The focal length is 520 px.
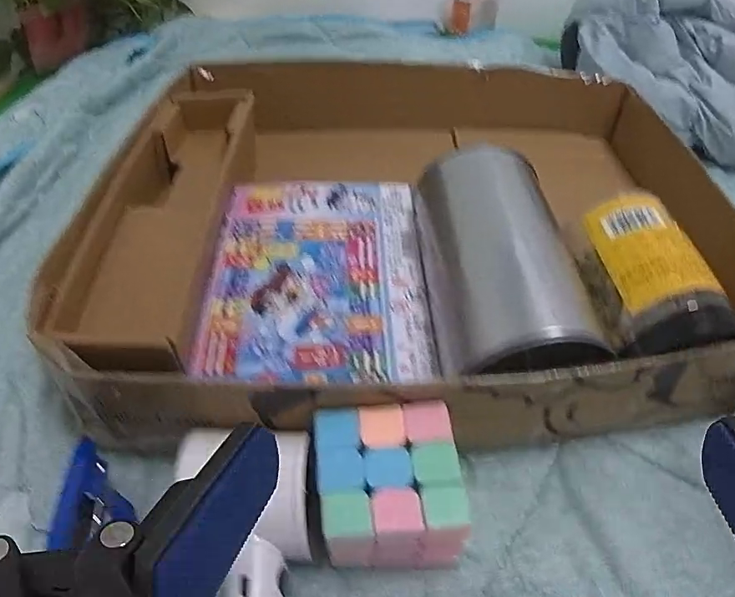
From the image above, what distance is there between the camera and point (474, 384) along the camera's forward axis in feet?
0.68

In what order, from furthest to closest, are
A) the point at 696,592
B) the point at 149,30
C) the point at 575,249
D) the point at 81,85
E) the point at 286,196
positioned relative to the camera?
1. the point at 149,30
2. the point at 81,85
3. the point at 286,196
4. the point at 575,249
5. the point at 696,592

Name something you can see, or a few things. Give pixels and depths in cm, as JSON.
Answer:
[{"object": "cardboard box", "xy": [570, 410], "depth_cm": 22.8}]

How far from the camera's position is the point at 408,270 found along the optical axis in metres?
0.30

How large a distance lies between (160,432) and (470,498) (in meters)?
0.15

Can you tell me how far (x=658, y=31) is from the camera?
47.3 centimetres

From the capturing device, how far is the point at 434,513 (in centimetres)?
18.1

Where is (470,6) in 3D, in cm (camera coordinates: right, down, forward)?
(15.7, -50.9, 78.1)

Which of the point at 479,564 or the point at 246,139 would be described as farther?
the point at 246,139

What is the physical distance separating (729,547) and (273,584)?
8.75 inches

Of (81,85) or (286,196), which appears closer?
(286,196)

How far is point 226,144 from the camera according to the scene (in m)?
0.40

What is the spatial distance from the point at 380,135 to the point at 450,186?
22.1 cm

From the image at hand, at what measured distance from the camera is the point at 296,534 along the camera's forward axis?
0.617 feet

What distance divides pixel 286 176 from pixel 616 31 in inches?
16.91

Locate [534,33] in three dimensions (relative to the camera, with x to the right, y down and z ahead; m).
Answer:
(0.314, -0.534, 0.894)

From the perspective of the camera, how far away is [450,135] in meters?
0.49

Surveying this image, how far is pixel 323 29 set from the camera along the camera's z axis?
0.77 m
